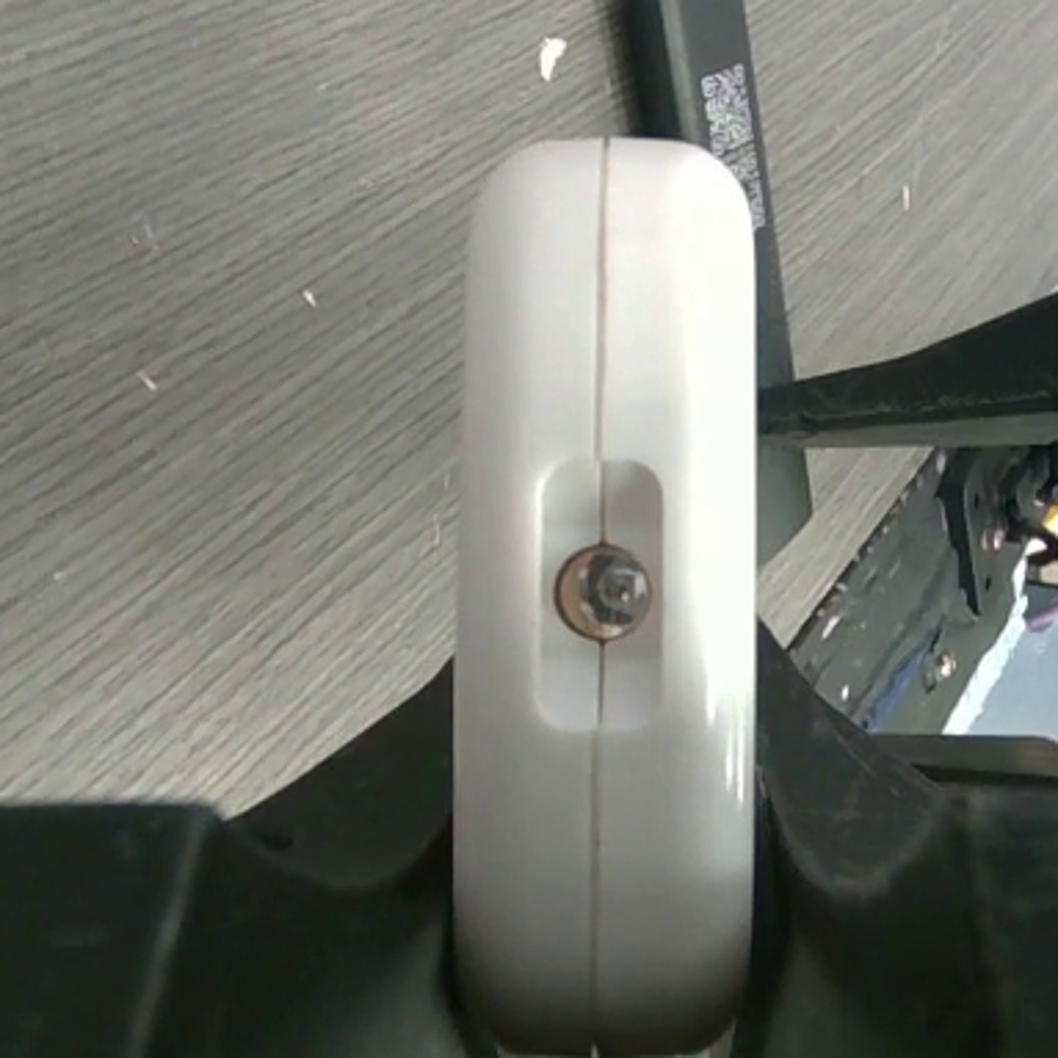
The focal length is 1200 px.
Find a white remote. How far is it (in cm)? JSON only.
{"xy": [603, 589], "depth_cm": 7.6}
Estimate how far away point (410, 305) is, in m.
0.23
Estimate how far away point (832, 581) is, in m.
0.39
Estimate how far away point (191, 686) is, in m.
0.20
